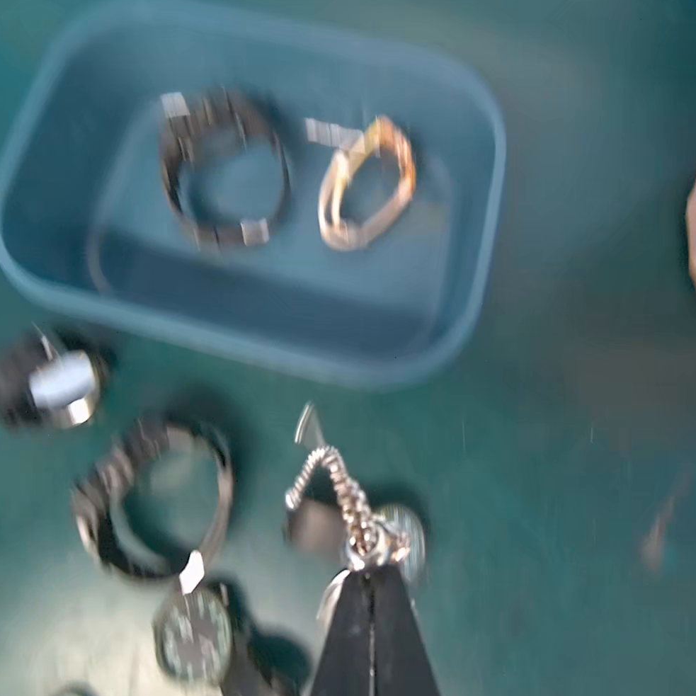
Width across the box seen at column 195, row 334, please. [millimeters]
174 millimeters
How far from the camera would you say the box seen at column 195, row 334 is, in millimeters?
228 millimeters
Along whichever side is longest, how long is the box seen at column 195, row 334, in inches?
10 inches
